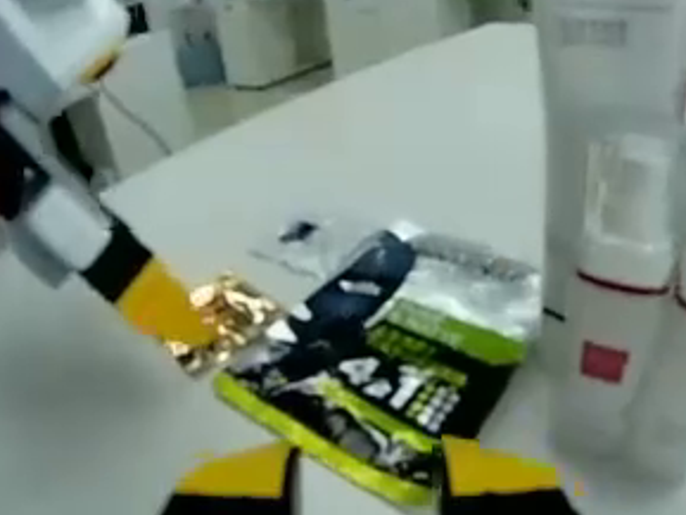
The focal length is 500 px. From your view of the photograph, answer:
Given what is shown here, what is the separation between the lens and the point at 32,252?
177mm

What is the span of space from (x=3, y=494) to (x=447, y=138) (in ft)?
1.413

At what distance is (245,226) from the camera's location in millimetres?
354

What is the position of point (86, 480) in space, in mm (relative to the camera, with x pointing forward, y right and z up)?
(186, -115, -101)

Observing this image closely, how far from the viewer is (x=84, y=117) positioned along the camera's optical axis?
177.7cm

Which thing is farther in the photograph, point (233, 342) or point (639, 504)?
point (233, 342)

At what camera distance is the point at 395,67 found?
68.9cm

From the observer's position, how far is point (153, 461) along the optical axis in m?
0.194

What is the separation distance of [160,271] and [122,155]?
192.0cm

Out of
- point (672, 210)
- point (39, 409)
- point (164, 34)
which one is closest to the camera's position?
point (672, 210)

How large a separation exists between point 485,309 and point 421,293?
0.118ft

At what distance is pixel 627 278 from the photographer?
11.7 centimetres

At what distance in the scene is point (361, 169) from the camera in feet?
1.329

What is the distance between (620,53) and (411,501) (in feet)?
0.528

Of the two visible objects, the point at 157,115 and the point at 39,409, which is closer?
the point at 39,409

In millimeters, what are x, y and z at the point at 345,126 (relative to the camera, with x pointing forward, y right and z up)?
(499, 2, 134)

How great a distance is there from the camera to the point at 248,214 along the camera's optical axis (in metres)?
0.369

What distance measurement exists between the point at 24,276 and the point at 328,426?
0.292m

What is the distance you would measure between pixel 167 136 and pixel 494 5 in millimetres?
2192

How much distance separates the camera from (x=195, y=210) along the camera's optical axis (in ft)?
1.284

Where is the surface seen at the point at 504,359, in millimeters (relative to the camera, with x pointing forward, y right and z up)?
(210, 71, -46)

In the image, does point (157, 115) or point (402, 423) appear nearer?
point (402, 423)

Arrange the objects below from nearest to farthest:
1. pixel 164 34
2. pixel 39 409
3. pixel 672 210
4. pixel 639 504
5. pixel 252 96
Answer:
pixel 672 210
pixel 639 504
pixel 39 409
pixel 164 34
pixel 252 96
